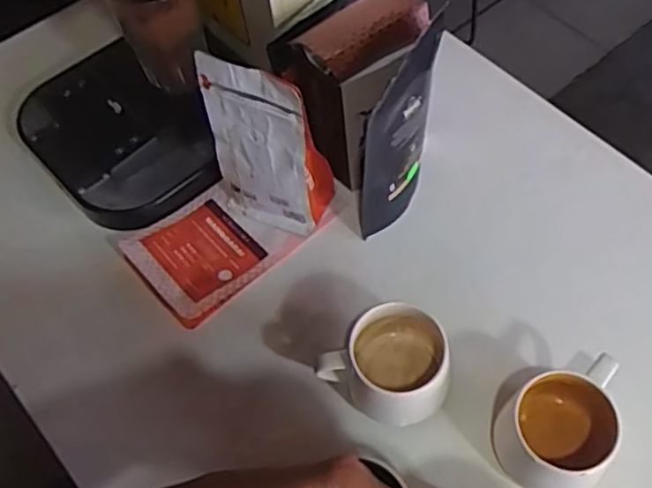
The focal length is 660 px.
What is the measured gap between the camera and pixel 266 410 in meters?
0.567

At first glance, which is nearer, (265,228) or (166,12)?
(166,12)

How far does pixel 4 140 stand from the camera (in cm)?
72.5

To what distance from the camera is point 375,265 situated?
0.638 m

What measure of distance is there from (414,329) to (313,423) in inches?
4.67

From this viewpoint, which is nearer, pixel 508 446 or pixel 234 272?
pixel 508 446

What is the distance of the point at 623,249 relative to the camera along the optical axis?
2.018ft

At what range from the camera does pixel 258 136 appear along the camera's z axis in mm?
567

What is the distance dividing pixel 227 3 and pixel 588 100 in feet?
4.643

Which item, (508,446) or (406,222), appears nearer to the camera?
(508,446)

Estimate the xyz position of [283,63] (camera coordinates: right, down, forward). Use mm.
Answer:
(-38, -162, 601)

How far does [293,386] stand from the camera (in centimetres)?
57.5

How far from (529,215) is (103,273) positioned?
0.420 m

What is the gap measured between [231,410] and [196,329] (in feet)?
0.271

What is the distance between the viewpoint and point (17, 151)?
710 millimetres

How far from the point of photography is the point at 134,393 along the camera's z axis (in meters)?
0.582

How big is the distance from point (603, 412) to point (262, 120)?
1.209ft

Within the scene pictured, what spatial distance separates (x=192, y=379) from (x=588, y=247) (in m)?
0.389

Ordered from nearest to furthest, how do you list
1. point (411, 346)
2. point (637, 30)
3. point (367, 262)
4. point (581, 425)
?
point (581, 425) < point (411, 346) < point (367, 262) < point (637, 30)

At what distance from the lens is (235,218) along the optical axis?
0.672 meters

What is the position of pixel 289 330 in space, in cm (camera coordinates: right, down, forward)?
(-3.2, 7.8, 59.7)

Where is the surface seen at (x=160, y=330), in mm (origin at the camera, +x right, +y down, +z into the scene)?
(-149, 78, 608)

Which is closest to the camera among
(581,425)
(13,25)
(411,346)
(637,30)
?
(581,425)
